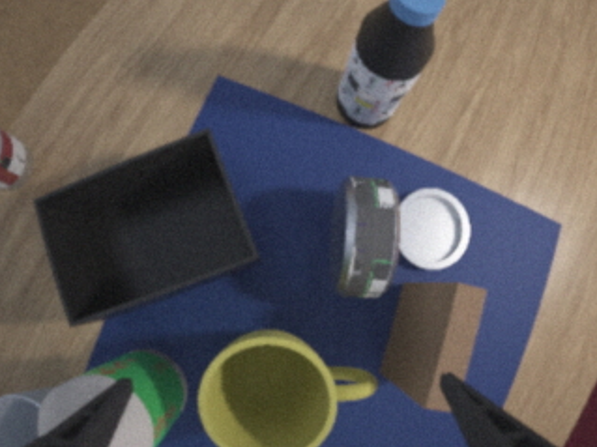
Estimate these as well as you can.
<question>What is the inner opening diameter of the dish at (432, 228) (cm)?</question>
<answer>5.6 cm</answer>
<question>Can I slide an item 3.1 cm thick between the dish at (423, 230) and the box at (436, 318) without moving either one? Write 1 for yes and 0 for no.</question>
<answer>0</answer>
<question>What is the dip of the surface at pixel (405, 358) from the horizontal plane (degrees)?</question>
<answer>90 degrees</answer>
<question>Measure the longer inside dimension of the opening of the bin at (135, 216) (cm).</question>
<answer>12.6 cm</answer>
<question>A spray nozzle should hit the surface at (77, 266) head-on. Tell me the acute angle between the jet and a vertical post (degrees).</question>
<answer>90 degrees</answer>
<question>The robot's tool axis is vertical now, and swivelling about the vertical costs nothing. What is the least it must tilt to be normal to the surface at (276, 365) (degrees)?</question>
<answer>0 degrees</answer>
